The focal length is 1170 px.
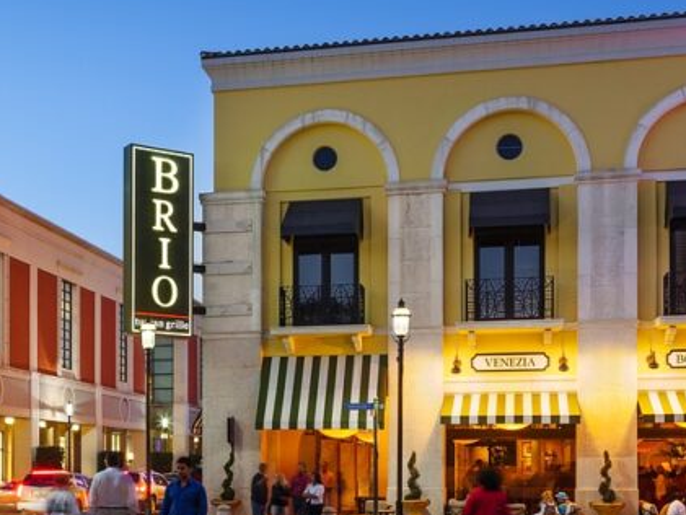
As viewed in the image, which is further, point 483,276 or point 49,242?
point 49,242

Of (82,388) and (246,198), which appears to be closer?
(246,198)

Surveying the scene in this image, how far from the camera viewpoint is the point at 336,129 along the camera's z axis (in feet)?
93.9

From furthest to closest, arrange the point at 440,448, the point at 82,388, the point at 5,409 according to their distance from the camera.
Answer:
1. the point at 82,388
2. the point at 5,409
3. the point at 440,448

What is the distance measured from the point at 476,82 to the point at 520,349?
6399 mm

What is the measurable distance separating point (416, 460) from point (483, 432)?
1904 millimetres

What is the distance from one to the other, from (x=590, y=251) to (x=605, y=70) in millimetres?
4246

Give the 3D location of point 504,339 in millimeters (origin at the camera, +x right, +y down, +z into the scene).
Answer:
(3731, 1923, 27345)

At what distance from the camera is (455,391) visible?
27.2 metres

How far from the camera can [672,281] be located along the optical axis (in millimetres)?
26764

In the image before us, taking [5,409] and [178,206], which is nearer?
[178,206]

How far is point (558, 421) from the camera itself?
85.5 feet

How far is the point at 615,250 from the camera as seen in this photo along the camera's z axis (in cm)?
2680

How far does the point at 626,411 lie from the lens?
26.4 meters

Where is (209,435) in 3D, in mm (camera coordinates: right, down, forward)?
(-3269, 4358, 28192)

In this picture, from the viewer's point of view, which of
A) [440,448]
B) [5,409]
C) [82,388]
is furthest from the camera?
[82,388]

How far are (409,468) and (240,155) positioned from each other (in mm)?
8671

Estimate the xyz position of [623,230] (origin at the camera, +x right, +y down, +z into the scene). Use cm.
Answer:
(631, -60, 2682)

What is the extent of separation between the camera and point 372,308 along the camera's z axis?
2787 cm

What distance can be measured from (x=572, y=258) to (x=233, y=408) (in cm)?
875

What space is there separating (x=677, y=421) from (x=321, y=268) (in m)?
8.87

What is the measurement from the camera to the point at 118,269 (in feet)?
219

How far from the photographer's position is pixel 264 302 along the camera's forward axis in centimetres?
2835
